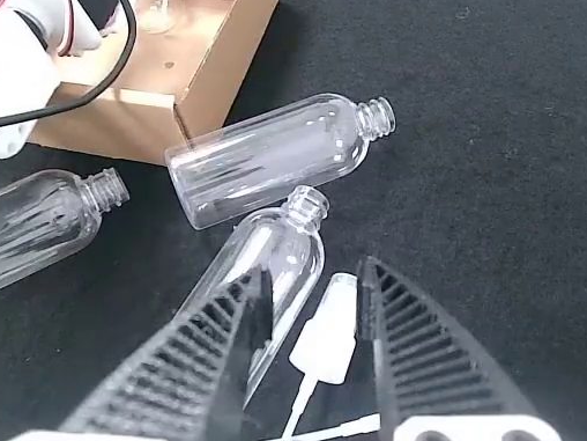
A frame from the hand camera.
Prompt: Let me know the depth of the spot at (x=175, y=301).
Response: 24.0 cm

Prompt: Let me know the depth of the spot at (x=370, y=16).
Response: 31.7 cm

Prompt: Let me know the depth of the spot at (x=72, y=331).
Response: 23.9 cm

Prompt: Let me know the depth of the spot at (x=344, y=163).
Response: 24.6 cm

Prompt: Let me know the depth of the spot at (x=541, y=298).
Response: 22.0 cm

Prompt: Let me know the depth of the spot at (x=212, y=65).
Response: 25.5 cm

Prompt: Where along the depth axis is the spot at (x=150, y=116), counting from the camera?
Response: 24.1 cm

Prompt: how far apart the spot at (x=175, y=301) and the spot at (x=150, y=116)
Response: 8.5 cm

